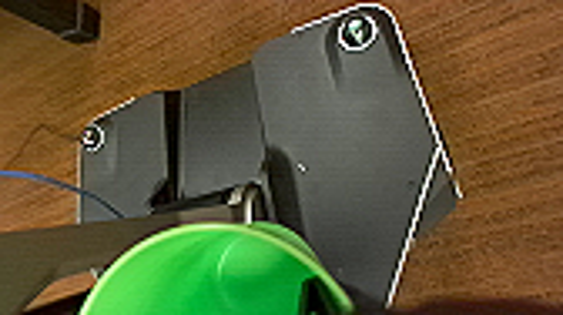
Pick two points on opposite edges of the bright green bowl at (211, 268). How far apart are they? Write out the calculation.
Actual span ≈ 9.1 cm
Edges: (108, 268), (323, 268)
Apparent span = 323 - 108 = 215 px
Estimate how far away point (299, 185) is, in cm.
42.6
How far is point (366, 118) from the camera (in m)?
0.416
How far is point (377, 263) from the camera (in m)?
0.371
